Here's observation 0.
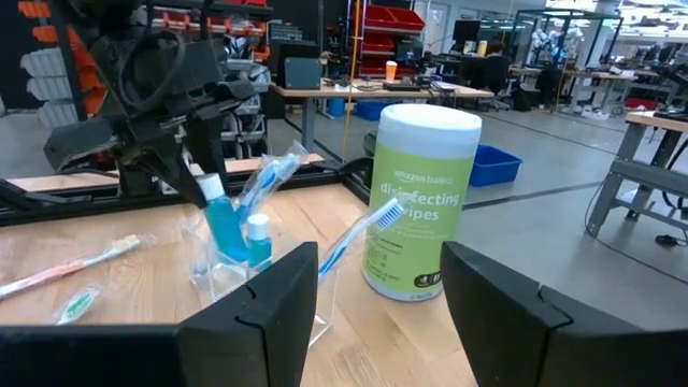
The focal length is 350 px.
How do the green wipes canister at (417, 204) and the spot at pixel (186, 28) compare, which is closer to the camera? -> The green wipes canister at (417, 204)
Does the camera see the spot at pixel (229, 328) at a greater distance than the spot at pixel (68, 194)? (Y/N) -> N
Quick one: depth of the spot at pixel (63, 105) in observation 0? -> Approx. 2.1 meters
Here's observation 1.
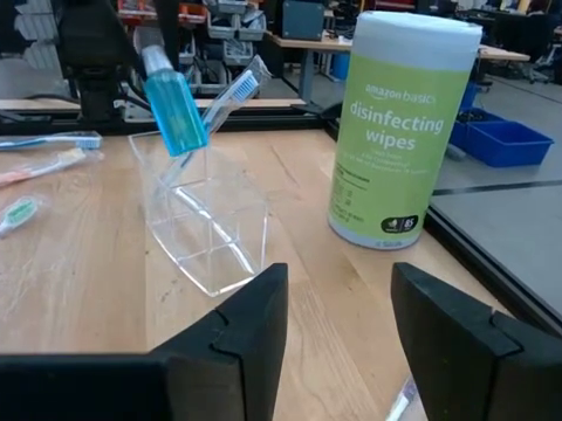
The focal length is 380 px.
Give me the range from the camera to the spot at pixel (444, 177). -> Approx. 2.5 meters
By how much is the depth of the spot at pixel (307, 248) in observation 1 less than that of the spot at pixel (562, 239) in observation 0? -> 1.9 meters
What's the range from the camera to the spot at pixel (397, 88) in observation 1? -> Approx. 0.3 meters
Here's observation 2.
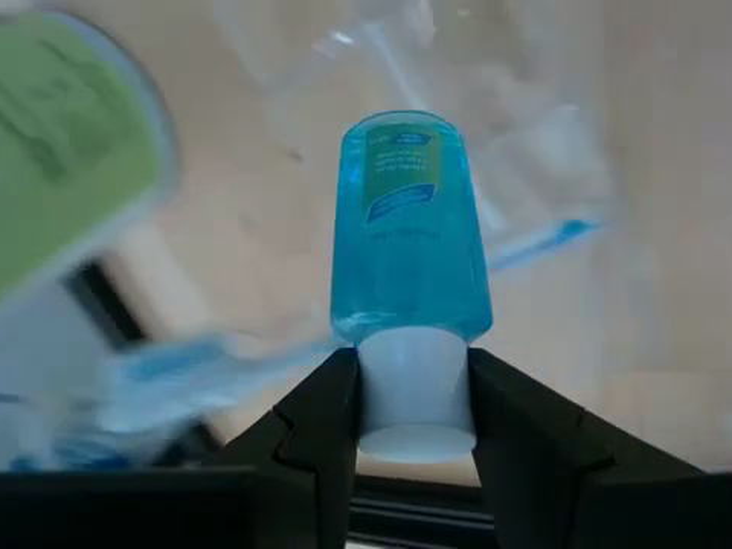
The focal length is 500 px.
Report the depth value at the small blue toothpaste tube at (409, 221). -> Approx. 0.1 meters
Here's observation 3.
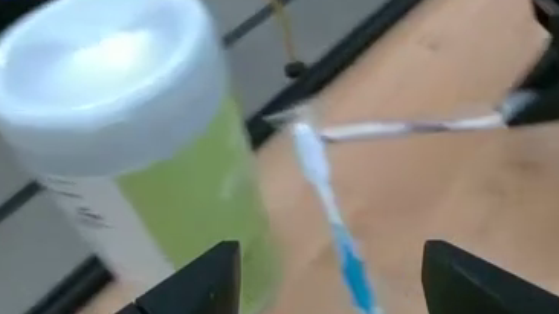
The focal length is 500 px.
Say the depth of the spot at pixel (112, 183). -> Approx. 0.2 meters
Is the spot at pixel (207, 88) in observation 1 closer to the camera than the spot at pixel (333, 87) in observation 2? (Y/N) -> N
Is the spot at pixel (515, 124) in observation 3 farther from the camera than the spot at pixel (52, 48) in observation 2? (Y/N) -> Y
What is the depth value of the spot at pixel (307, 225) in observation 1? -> Approx. 0.4 meters
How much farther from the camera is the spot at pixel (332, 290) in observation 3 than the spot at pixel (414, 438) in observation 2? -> 0.3 meters
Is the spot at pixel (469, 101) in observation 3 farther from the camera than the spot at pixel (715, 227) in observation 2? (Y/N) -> Y
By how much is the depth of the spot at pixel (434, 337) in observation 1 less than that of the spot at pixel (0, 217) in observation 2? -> 0.1 meters
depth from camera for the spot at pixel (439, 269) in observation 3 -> Approx. 0.1 meters
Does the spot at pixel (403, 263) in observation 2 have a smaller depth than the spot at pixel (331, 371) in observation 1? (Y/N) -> Y
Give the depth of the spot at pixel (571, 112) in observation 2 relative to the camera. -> Approx. 0.2 meters
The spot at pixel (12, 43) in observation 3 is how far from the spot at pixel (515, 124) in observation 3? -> Approx. 0.3 meters
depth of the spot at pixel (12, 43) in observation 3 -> Approx. 0.2 meters
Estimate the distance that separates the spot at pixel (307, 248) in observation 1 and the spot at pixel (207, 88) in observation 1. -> Approx. 1.9 meters
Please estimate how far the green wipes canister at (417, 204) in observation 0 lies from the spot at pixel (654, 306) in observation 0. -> Approx. 2.1 meters
